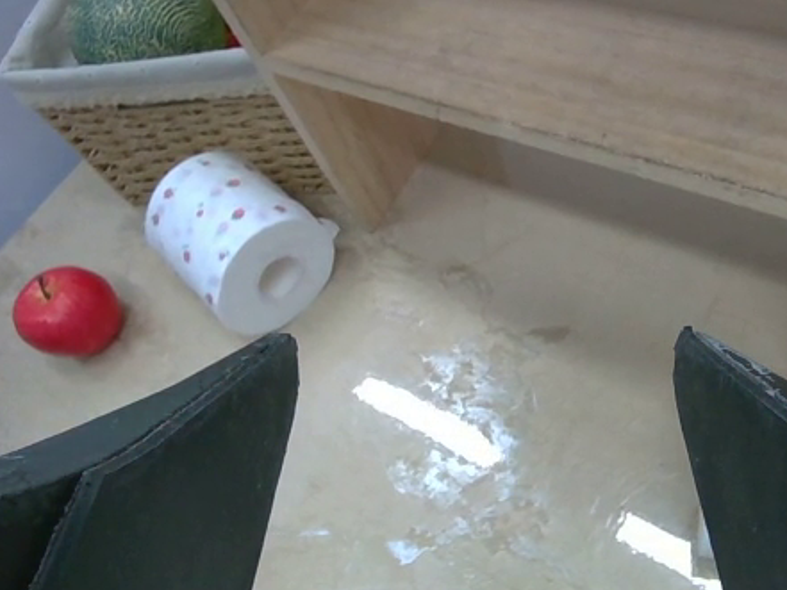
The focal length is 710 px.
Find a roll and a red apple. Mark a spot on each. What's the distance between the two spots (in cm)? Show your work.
Roll: at (250, 250), depth ≈ 52.2 cm
Red apple: at (68, 311), depth ≈ 57.5 cm
Difference in the image plane ≈ 17.7 cm
Depth difference = 57.5 - 52.2 = 5.3 cm
Straight-line distance = √(difference in the image plane² + depth difference²) = √(17.7² + 5.3²) = 18.5 cm
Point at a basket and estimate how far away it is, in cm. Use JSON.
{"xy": [136, 116], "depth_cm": 58.9}
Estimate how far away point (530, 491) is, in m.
0.487
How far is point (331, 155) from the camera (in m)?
0.543
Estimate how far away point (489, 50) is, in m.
0.408
